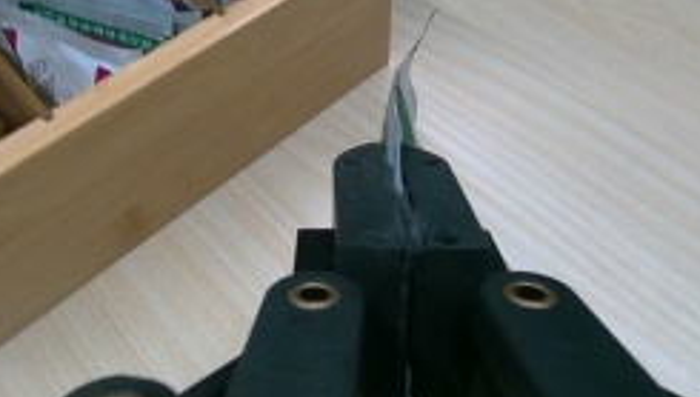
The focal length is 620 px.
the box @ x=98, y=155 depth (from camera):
21 cm
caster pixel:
no caster visible
